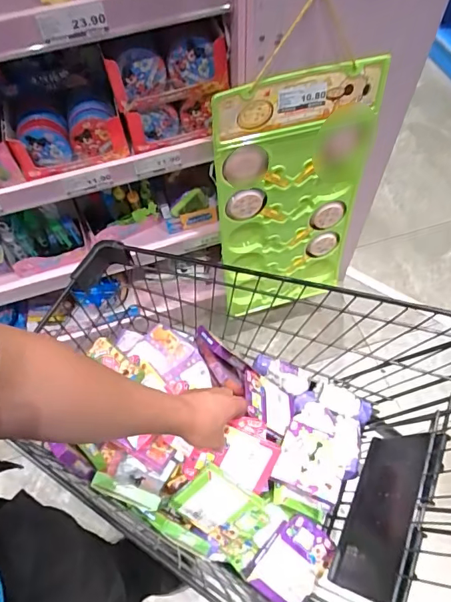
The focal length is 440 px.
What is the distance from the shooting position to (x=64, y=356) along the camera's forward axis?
0.375 meters

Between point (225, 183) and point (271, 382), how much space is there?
0.392 meters

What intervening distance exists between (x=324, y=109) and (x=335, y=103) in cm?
2.1

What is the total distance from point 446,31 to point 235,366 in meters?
1.565

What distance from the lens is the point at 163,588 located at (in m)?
0.998

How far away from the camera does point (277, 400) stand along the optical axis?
29.44 inches

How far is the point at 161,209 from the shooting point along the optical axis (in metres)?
1.063

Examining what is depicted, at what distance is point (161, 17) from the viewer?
62.1cm

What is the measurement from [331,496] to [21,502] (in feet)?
1.356

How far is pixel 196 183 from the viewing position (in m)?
1.054

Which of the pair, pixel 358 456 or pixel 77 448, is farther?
pixel 358 456

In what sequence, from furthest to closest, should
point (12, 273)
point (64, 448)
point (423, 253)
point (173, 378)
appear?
point (423, 253) → point (12, 273) → point (173, 378) → point (64, 448)

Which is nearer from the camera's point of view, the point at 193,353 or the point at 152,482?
the point at 152,482

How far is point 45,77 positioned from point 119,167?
188mm

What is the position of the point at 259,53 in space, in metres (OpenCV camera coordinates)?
(0.054, -0.392, 0.703)

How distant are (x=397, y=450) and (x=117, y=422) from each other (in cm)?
44.6

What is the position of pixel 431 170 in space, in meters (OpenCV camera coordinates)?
(0.713, -0.452, 1.537)

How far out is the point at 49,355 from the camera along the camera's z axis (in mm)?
362

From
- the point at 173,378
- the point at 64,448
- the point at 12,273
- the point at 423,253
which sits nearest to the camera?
the point at 64,448

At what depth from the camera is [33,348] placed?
348 millimetres

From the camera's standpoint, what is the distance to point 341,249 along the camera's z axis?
3.762 ft

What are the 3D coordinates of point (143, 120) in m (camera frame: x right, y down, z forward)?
(-0.146, -0.320, 0.787)

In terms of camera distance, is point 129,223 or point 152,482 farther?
point 129,223
